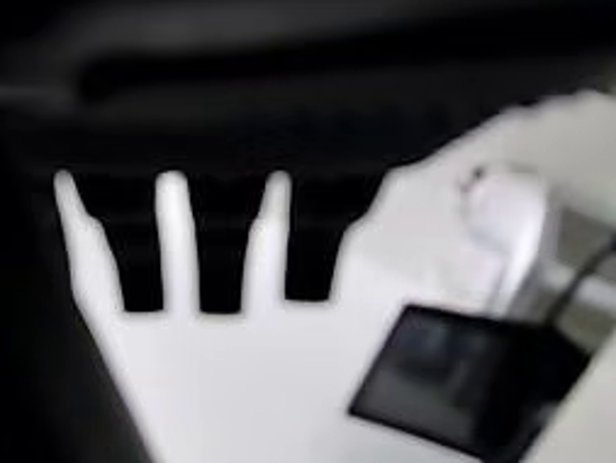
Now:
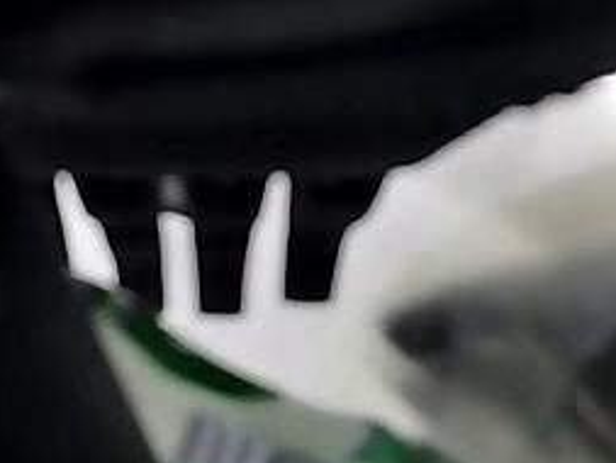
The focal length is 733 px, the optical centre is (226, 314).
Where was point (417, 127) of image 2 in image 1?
on the gripper
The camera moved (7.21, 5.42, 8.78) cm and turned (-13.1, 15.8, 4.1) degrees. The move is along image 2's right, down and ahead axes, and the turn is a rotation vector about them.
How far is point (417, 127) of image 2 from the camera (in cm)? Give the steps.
Match in image 1: it moves with the camera, so can't triangulate
Depth by eye ≈ 6.5 cm
